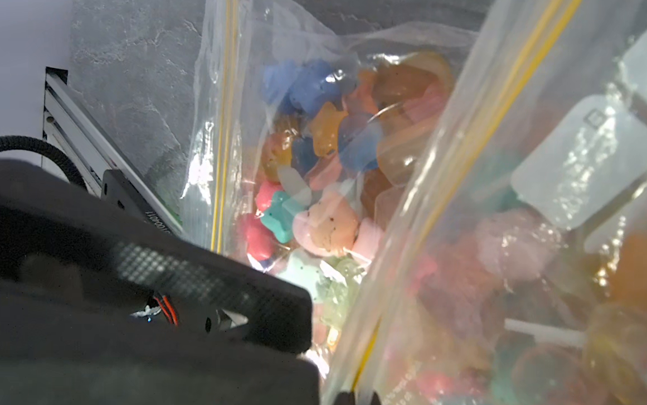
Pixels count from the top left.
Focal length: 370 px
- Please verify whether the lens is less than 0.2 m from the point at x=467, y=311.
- yep
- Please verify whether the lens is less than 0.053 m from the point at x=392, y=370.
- nope
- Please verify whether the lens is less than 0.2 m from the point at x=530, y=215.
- yep
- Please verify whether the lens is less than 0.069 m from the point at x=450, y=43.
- nope
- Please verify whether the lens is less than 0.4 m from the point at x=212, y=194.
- yep
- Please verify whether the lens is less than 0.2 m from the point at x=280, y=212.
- yep
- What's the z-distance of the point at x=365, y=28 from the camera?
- 0.158 m, roughly.
